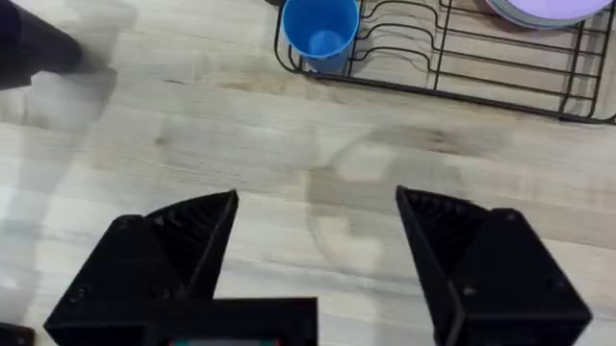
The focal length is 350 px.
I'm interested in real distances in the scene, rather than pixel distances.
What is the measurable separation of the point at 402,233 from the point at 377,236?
3.3 centimetres

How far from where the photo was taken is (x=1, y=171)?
0.508 metres

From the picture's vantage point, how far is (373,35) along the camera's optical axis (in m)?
0.463

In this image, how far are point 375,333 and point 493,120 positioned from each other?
0.321 m

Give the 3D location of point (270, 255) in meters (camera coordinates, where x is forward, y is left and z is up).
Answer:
(0.481, 0.056, -0.119)

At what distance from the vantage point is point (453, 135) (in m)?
0.459

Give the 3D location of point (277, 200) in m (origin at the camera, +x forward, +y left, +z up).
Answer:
(0.479, 0.047, -0.044)

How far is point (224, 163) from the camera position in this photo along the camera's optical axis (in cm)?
48.3

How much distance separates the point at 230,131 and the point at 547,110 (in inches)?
15.73

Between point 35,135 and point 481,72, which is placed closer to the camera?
point 481,72

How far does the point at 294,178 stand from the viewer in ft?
1.562

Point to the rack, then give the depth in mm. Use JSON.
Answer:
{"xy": [462, 77], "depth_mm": 454}

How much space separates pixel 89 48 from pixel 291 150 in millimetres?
320

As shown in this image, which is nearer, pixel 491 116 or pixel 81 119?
pixel 491 116

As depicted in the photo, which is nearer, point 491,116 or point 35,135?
point 491,116

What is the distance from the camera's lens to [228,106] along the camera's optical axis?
48.0cm

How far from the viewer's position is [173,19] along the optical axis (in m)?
0.483

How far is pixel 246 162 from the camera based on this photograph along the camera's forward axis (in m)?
0.480
